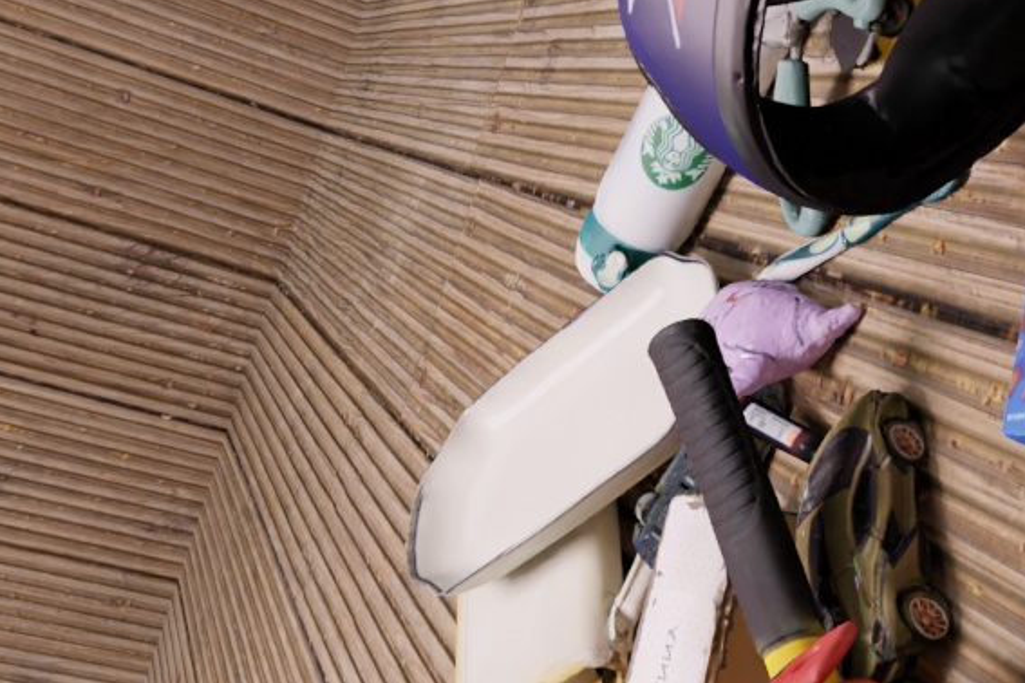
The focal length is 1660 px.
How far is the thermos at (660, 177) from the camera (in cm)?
100.5
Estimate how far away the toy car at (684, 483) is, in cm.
86.5
